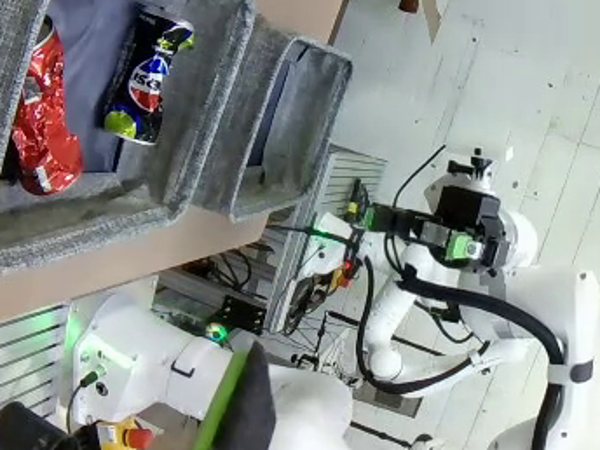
Estimate the true distance between the point at (524,391) and the point at (42,136). Answer in inches. Roughly is fine. Say it as you would aloud.
One hundred forty-one inches
Compare the point at (311,419) with the point at (398,421): which one is closer to the camera?
The point at (311,419)
Can you tell how far the point at (524,391) is from the camera? Answer in inches. Roughly is fine. Say it as you would aloud.
One hundred thirty-eight inches
Is the point at (42,136) less than 8 inches from the camera? Return a boolean.
False
Estimate the distance between the camera and the point at (173,203). Answer in inches. Roughly is fine. Say it as you would aloud.
Twenty-three inches
Which one is deeper in the image, the point at (255,377) or the point at (157,222)?
The point at (157,222)
